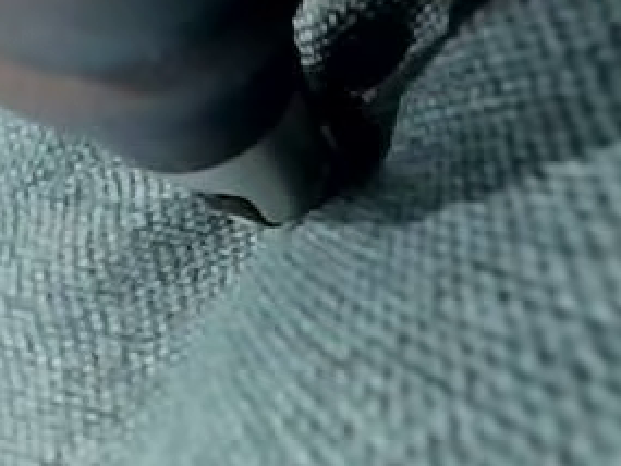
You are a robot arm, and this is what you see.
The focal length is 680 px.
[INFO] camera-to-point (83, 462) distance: 12 cm
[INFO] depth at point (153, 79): 6 cm
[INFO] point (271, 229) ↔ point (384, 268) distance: 3 cm
